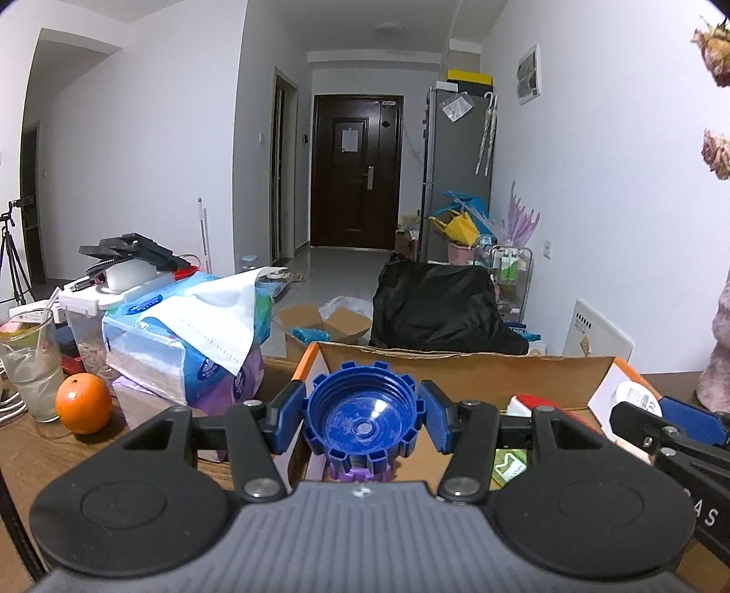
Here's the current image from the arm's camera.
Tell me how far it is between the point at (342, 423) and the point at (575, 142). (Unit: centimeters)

161.4

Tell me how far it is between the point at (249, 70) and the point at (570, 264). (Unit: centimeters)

264.0

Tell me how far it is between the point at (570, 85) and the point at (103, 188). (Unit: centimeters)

354.9

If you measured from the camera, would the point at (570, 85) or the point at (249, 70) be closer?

point at (570, 85)

